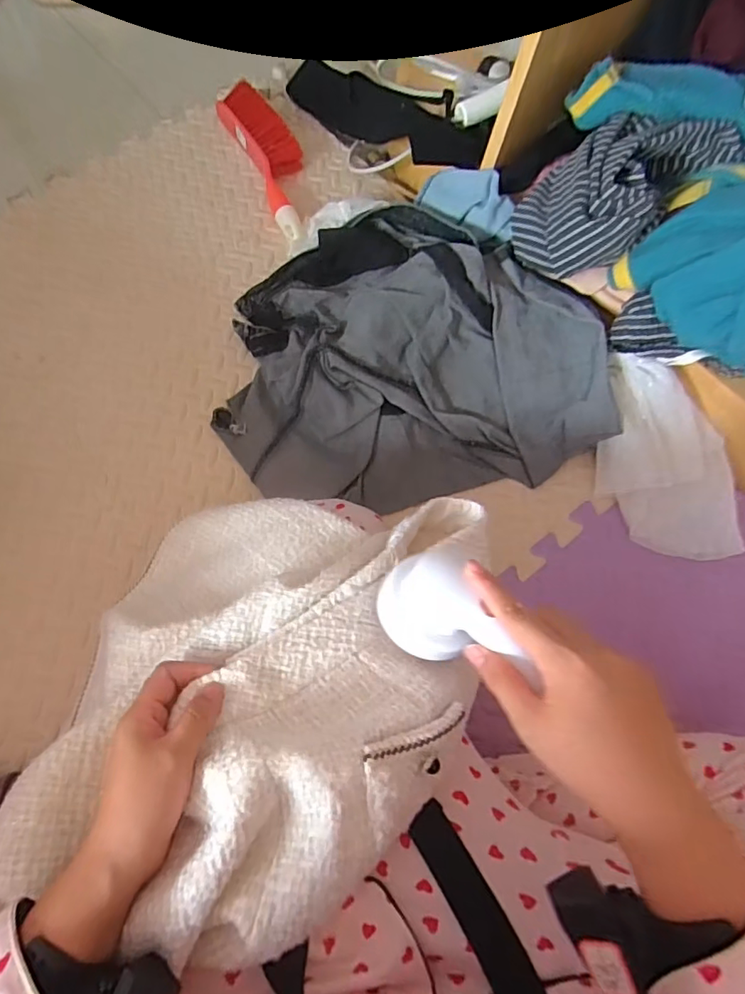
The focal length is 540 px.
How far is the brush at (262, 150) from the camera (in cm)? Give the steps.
Edges: (223, 94), (300, 236)
True size across the view ≈ 24.6 cm
Size in pixels = √((300 − 223)² + (236 − 94)²) = 162 px
Distance from the camera = focal length × true size / size in pixels = 540 × 24.6 / 162 = 82.0 cm
